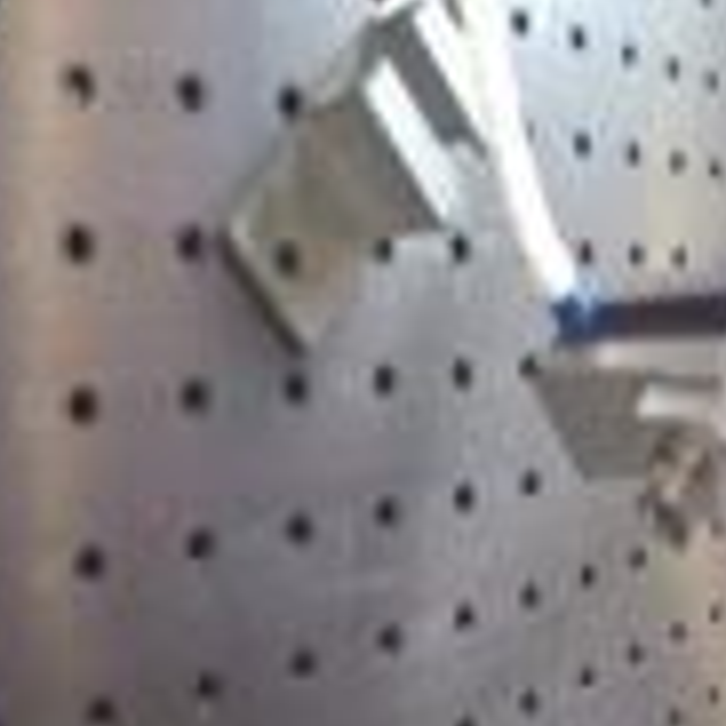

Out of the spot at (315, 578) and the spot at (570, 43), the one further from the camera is the spot at (570, 43).
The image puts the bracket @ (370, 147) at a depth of 17 cm.
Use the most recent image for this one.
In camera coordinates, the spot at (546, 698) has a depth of 24 cm.
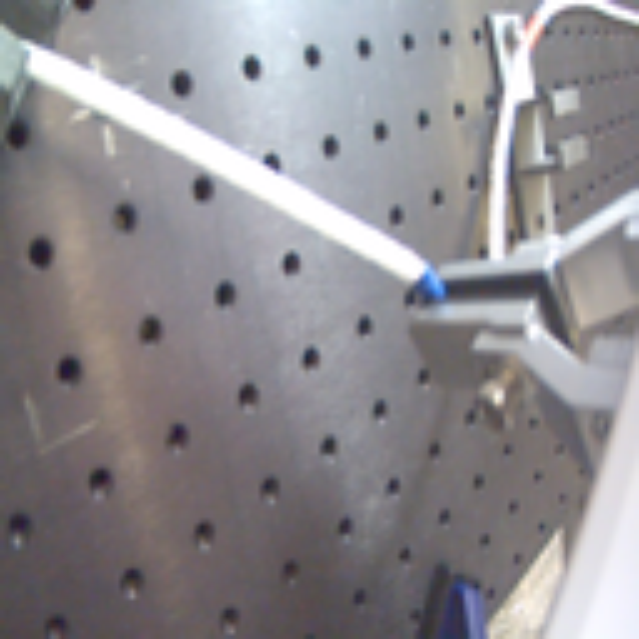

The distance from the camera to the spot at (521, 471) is 25 cm.
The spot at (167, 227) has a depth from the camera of 14 cm.
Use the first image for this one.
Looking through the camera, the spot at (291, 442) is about 19 cm away.
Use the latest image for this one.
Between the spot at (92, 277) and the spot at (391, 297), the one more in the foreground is the spot at (92, 277).
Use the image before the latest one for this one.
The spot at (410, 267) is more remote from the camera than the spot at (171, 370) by 3 cm.
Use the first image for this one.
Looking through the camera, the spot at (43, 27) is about 15 cm away.
